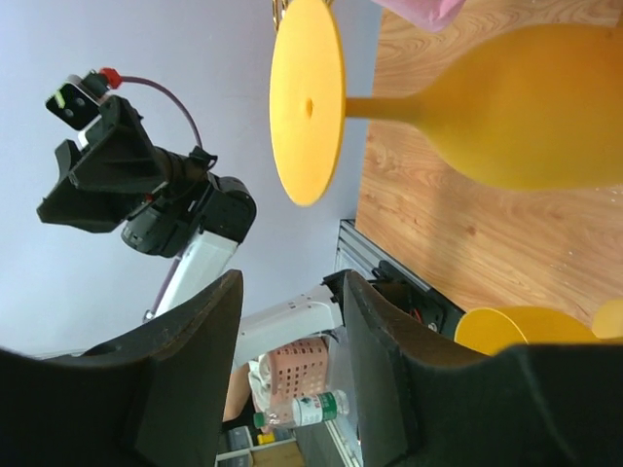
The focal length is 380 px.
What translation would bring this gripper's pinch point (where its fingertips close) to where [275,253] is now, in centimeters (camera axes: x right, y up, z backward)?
(-7.2, -3.4, -75.8)

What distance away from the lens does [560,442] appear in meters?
0.029

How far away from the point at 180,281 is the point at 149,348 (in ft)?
1.459

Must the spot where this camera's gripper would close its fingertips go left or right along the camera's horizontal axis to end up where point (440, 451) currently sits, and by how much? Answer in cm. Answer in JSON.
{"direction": "right", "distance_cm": 2.5}

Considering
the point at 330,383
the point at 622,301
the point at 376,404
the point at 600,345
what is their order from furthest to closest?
the point at 330,383
the point at 622,301
the point at 376,404
the point at 600,345

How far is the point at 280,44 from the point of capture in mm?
153

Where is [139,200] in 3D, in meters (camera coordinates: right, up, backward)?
(-0.162, 0.029, -0.361)

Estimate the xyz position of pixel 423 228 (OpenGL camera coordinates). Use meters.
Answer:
(0.191, 0.005, -0.629)

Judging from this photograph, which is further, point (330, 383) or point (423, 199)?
point (330, 383)

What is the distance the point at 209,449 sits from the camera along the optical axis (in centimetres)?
10.2

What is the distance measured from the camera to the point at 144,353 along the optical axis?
7.2 cm

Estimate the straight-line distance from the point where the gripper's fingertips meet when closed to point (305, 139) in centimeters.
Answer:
5.5

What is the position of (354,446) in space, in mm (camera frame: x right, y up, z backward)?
(105, -488, -852)

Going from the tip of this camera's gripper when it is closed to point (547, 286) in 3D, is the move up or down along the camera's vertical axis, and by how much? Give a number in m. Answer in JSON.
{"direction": "down", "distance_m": 0.043}

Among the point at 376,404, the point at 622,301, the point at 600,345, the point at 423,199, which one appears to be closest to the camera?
the point at 600,345

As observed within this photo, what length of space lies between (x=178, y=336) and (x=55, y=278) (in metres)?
0.837

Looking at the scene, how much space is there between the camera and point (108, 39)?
2.144 ft

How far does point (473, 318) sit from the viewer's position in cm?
31.1

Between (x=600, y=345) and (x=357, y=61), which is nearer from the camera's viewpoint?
(x=600, y=345)

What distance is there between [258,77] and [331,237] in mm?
407

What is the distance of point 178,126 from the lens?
74.1 cm

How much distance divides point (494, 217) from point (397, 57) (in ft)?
1.196

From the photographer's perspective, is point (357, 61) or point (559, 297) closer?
point (559, 297)

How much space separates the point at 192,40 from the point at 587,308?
732mm

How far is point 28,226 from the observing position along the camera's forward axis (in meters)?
0.713

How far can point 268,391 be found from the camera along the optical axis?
1010 mm

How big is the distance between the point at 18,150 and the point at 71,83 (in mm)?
406
